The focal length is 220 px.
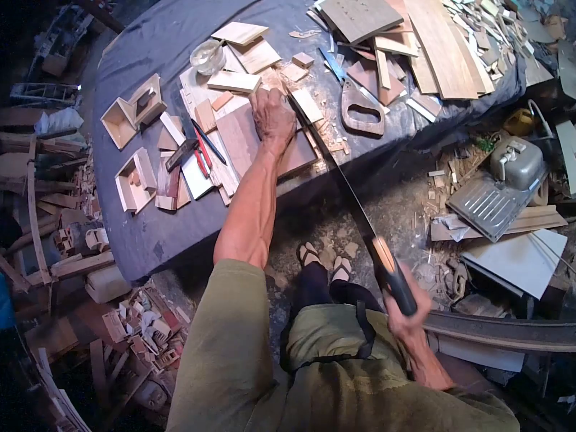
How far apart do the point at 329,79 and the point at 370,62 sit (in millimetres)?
114

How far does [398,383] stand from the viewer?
0.188 meters

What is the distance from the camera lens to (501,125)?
0.948 m

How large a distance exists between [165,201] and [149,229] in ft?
0.393

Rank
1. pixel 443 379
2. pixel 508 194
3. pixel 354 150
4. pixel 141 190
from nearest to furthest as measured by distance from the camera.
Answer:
pixel 443 379 < pixel 354 150 < pixel 141 190 < pixel 508 194

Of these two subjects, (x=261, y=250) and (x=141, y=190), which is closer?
(x=261, y=250)

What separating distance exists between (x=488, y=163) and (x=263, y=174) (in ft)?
4.891

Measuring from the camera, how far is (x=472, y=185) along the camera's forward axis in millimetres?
1014

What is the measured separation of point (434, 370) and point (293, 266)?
1.042 metres

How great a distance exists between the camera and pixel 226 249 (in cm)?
25.7

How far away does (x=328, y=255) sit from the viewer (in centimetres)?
124.3

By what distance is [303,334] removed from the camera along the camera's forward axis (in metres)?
0.501

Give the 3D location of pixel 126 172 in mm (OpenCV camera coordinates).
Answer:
(-486, -126, 521)

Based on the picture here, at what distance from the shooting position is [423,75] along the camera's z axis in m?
0.403

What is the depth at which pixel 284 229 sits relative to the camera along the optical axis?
128.3cm

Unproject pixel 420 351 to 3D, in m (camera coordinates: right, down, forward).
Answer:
(0.217, 0.235, 0.275)

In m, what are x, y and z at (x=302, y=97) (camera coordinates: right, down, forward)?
(0.025, -0.252, 0.422)

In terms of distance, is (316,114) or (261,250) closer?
(261,250)

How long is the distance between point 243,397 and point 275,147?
0.359 meters

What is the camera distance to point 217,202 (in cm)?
49.5

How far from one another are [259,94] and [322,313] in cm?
54.3

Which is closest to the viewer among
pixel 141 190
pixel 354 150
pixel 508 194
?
pixel 354 150
